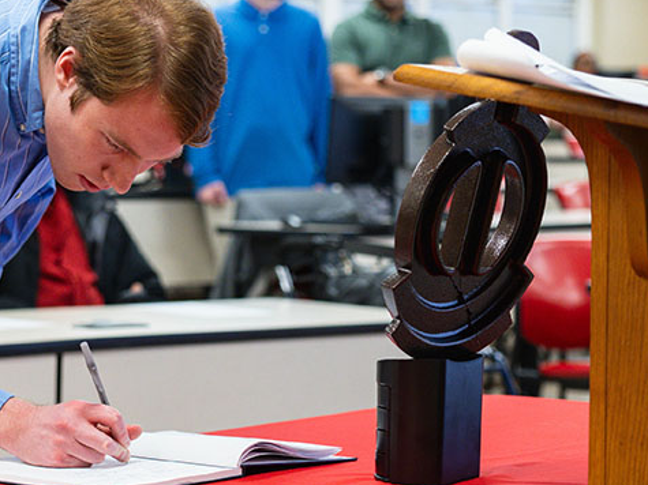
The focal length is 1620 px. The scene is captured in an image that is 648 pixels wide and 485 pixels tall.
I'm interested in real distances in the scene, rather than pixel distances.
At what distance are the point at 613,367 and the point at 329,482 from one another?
31cm

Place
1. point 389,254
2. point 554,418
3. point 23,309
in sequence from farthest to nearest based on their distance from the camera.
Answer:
point 389,254 → point 23,309 → point 554,418

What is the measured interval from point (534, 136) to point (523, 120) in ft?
0.08

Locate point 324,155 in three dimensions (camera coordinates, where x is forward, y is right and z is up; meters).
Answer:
(6.10, 0.00, 0.33)

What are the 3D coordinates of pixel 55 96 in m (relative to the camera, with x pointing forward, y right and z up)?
(1.73, -0.29, 0.16)

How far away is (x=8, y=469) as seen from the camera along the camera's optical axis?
1662 mm

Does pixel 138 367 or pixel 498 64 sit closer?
pixel 498 64

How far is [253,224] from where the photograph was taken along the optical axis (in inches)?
216

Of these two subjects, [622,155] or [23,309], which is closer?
[622,155]

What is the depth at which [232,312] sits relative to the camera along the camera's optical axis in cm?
388

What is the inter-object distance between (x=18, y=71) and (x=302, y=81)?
4.58 metres

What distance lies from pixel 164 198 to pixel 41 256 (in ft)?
7.32

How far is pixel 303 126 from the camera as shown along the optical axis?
6362mm

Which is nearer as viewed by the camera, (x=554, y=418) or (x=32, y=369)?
(x=554, y=418)

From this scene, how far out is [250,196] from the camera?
5.50 meters

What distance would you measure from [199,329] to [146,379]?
7.1 inches

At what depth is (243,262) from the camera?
5.49 metres

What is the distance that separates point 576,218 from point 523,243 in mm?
4687

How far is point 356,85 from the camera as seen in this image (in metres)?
6.96

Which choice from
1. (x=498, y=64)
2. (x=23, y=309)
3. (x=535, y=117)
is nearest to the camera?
(x=498, y=64)

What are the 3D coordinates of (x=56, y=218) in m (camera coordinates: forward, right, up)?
(4.45, -0.74, 0.07)

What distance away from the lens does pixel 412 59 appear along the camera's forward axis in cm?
710

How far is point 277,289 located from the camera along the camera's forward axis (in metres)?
5.60
